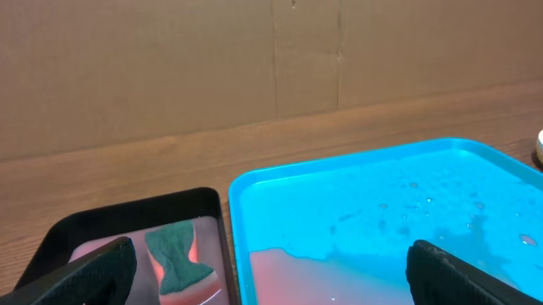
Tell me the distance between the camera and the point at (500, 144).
The camera is separated from the point at (500, 144) by 18.7in.
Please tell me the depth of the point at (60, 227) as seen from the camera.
The distance from the camera to the point at (60, 227) is 12.3in.
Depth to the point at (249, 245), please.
Relative to the camera, the point at (249, 245) sits at a depth of 12.5in.
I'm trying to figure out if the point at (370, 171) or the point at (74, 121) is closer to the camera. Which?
Of the two, the point at (370, 171) and the point at (74, 121), the one nearest the camera is the point at (370, 171).
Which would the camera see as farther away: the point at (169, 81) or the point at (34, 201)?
In this photo, of the point at (169, 81) and the point at (34, 201), the more distant one is the point at (169, 81).
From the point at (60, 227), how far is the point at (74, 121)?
Straight-line distance, the point at (60, 227) to the point at (74, 121): 11.8in.
